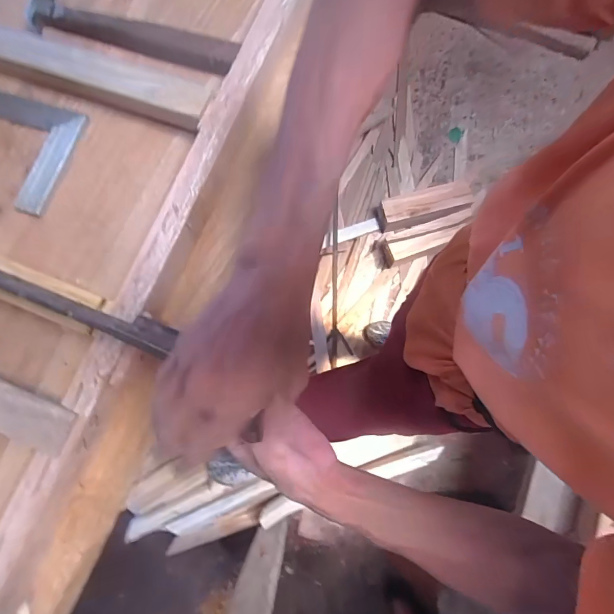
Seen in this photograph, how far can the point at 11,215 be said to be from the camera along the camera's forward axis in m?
0.499

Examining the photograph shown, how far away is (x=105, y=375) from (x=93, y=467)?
4.64 inches

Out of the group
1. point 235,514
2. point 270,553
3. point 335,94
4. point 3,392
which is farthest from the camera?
point 235,514

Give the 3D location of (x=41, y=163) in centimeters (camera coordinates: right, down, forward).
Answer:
(-35.2, -19.0, 49.9)

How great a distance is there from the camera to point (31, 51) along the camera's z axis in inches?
20.00

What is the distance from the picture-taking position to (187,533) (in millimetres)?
1213

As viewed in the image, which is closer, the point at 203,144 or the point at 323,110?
the point at 323,110

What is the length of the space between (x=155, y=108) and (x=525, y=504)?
1222mm

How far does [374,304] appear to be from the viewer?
153.7cm

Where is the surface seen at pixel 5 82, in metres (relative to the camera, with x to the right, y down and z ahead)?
(-0.437, -0.325, 0.546)

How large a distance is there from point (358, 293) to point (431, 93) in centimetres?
103.4

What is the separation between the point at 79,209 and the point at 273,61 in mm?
322

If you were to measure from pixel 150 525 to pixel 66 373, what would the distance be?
992 millimetres

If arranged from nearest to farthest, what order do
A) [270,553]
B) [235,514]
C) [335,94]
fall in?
[335,94]
[270,553]
[235,514]

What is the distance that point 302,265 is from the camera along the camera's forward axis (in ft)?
0.824

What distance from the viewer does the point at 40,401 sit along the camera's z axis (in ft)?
1.303

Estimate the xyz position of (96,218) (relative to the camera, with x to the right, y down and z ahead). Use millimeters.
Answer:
(-279, -117, 499)

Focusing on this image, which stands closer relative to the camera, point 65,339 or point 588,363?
point 588,363

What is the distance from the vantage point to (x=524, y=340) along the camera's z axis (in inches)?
11.93

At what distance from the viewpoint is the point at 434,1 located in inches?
10.41

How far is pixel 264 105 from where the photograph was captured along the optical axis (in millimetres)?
501

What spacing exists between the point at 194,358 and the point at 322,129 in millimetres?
175

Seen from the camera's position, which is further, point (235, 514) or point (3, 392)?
point (235, 514)
